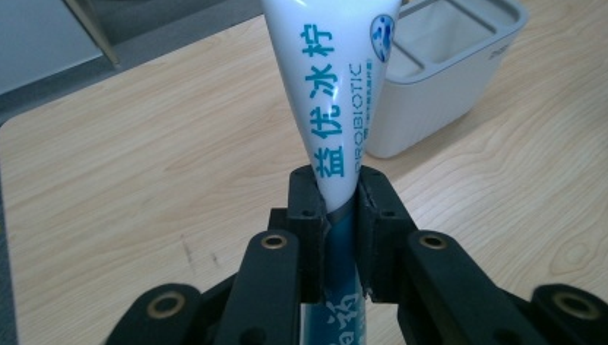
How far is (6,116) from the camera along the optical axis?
3.971 feet

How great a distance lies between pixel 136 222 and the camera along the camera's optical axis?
1.028 ft

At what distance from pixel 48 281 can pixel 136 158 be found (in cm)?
14.1

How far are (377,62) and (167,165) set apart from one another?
0.32 meters

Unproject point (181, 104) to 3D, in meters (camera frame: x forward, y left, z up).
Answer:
(0.387, 0.149, 0.083)

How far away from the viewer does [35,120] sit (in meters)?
0.39

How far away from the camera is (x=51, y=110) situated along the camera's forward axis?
0.40 m

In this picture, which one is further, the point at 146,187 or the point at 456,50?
the point at 146,187

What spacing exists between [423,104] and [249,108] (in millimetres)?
199

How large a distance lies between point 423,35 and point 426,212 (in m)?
0.17

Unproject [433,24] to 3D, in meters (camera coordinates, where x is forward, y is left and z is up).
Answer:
(0.292, -0.119, 0.137)

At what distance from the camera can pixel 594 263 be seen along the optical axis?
269 millimetres

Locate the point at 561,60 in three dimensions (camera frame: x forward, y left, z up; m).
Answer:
(0.391, -0.319, 0.138)

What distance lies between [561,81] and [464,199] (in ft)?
0.70

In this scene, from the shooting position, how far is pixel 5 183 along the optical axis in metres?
0.35

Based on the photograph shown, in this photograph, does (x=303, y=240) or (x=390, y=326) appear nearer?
(x=303, y=240)

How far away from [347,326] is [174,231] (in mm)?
252

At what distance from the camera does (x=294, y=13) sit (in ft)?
0.22

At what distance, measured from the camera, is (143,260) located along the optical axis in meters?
0.29

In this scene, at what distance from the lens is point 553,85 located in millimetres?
371

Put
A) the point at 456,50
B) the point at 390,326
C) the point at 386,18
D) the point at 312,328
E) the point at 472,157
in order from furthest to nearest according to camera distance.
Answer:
the point at 472,157 > the point at 456,50 > the point at 390,326 > the point at 312,328 > the point at 386,18

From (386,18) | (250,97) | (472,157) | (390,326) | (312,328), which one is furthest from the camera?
(250,97)

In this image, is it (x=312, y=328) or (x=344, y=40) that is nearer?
(x=344, y=40)
